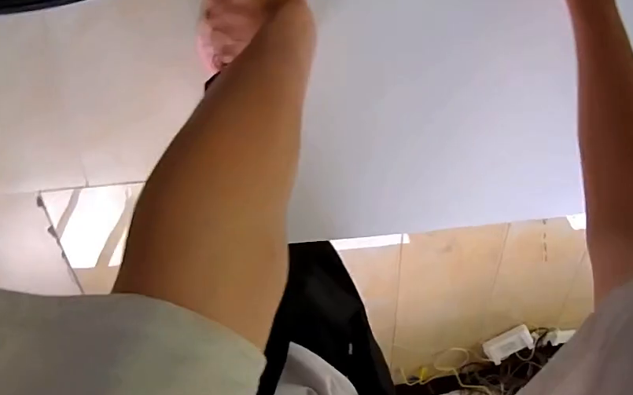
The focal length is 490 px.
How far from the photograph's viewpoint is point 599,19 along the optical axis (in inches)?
14.26

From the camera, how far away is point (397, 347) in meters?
2.109

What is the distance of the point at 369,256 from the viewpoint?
175.8 cm

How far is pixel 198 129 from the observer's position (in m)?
0.228

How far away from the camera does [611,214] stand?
315mm

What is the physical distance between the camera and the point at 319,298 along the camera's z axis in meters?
0.706

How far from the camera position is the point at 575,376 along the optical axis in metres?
0.285

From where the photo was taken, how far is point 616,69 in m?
0.345

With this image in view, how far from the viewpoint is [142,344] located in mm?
161
